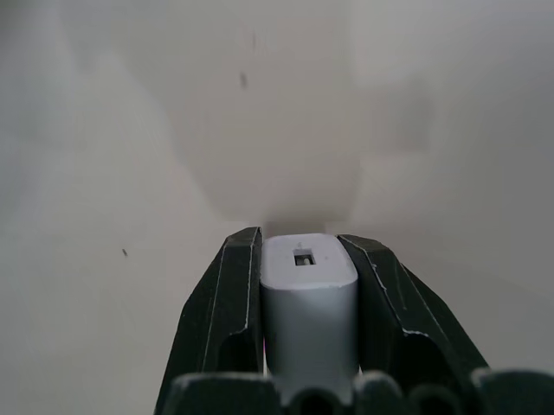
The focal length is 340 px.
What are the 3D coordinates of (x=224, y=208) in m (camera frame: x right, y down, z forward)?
(-0.017, 0.001, 0.119)

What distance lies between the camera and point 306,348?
0.240 ft

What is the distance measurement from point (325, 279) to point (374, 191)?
5.3cm

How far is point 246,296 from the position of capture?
0.064m

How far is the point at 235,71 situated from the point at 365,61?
0.041 m

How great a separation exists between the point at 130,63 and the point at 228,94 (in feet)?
0.110

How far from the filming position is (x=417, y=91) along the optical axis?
0.353ft

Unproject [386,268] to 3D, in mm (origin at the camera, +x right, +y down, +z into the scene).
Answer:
(24, 13, 71)

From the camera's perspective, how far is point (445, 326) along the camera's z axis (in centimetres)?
6.1

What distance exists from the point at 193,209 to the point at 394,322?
79mm

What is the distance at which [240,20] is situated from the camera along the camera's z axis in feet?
0.341

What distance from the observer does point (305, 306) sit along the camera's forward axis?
0.233 ft

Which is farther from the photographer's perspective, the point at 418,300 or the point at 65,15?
the point at 65,15

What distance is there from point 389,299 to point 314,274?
1.7 cm

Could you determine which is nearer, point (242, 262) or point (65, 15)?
point (242, 262)

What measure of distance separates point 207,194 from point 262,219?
0.021 m

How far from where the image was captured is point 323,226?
0.392 ft

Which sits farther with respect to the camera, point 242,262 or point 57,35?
point 57,35

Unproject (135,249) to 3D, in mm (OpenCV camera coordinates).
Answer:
(-49, 15, 122)

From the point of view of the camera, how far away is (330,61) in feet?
0.347

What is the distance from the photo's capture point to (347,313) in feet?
0.239
